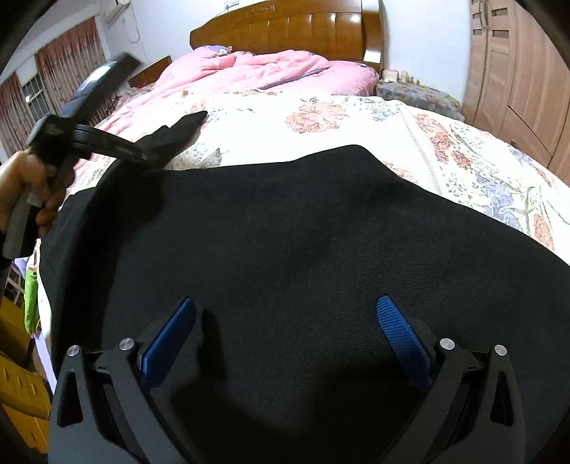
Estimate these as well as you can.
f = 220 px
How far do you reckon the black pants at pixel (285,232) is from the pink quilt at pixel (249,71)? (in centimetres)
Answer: 104.8
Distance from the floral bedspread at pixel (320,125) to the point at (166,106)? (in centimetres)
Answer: 50.8
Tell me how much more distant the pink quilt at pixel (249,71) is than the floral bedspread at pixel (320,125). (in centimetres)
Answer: 56.5
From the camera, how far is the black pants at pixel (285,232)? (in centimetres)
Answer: 13.8
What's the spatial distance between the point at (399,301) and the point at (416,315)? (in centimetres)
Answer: 1.3
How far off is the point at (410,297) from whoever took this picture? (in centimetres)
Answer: 9.9
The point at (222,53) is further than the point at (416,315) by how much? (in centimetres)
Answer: 110.2
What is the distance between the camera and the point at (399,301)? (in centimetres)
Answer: 10.0
